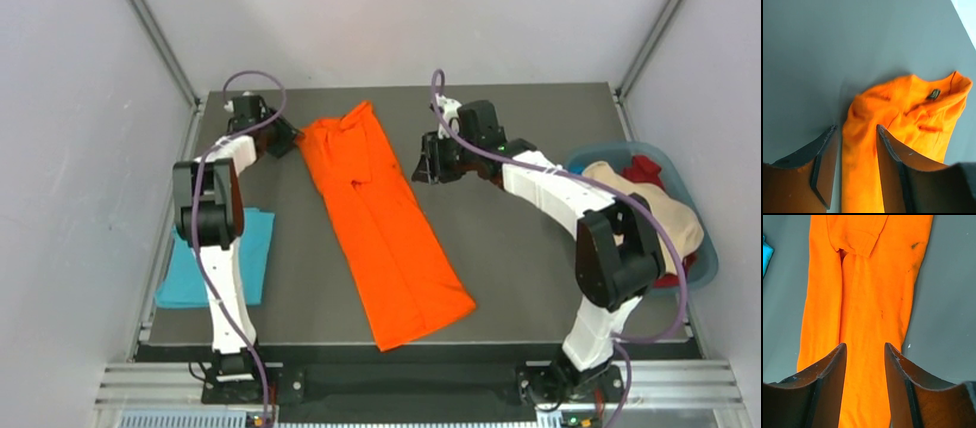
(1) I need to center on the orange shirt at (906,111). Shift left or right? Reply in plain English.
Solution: From what I can see, right.
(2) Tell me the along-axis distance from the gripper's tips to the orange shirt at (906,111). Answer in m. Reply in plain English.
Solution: The orange shirt at (906,111) is 0.041 m ahead.
